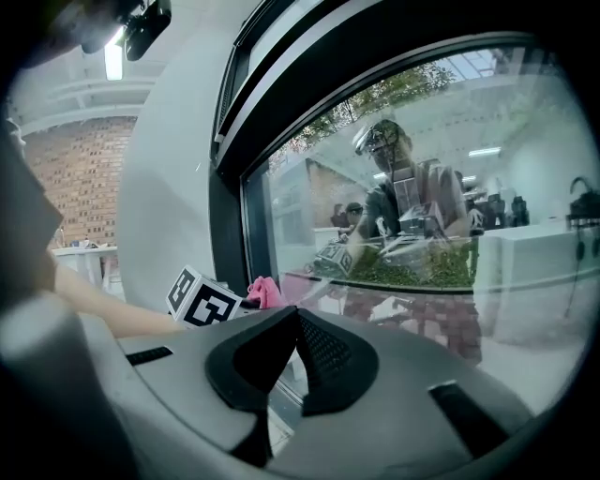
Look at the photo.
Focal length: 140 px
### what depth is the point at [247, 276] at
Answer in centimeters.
42 cm

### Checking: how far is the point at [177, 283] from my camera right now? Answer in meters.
0.16 m

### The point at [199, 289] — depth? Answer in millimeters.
142 mm

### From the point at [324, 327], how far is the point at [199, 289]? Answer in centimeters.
15 cm

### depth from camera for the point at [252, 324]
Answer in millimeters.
71 mm

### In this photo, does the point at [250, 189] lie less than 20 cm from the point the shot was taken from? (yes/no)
No

